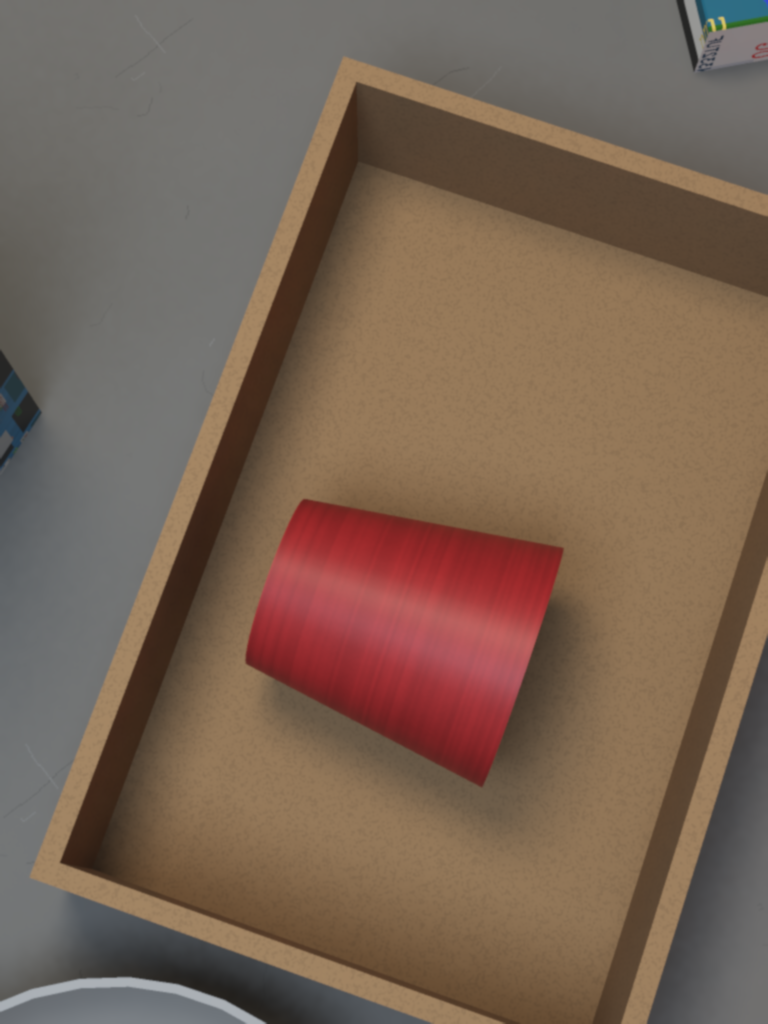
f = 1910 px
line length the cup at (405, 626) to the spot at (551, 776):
10.6 cm.
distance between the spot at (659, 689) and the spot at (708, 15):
25.2 cm.
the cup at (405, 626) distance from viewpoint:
62.1 cm.
